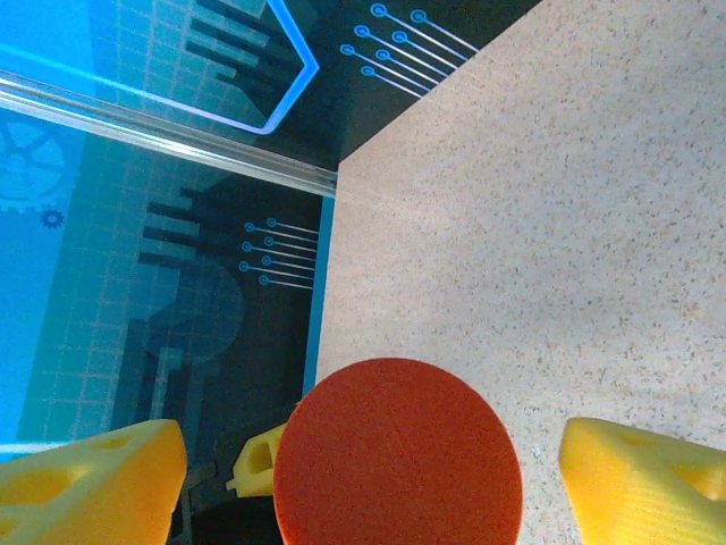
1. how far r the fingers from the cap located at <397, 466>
0.3 in.
